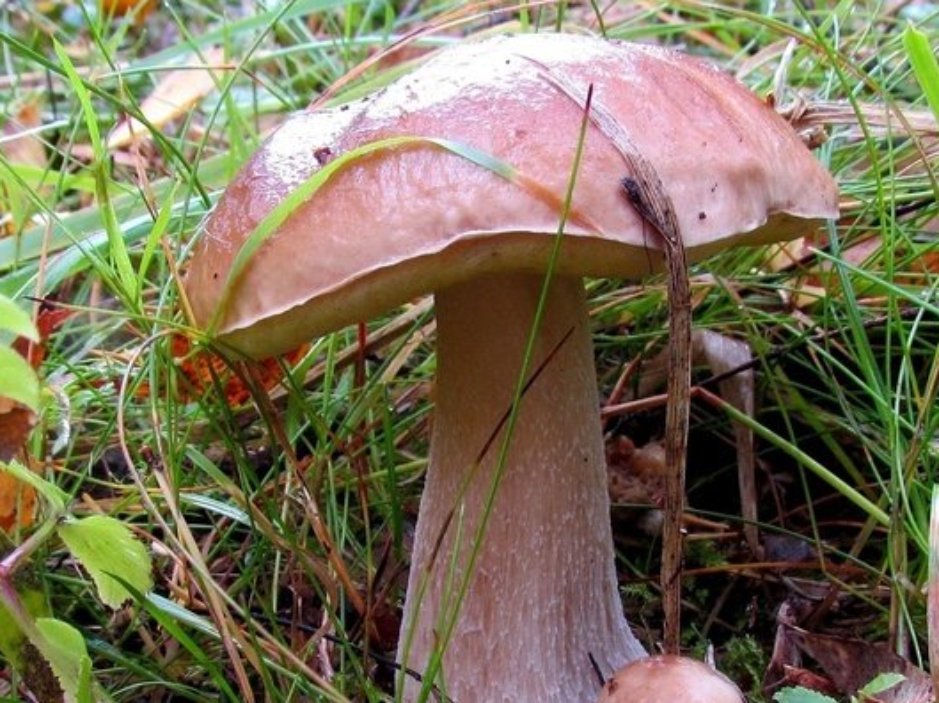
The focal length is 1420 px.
The distance between the lens and the mushroom cap seen at (494, 183) is 8.4 in.
The depth of the mushroom stem seen at (513, 556) is 11.0 in.
The photo places the point at (494, 110) at a depth of 8.7 in.
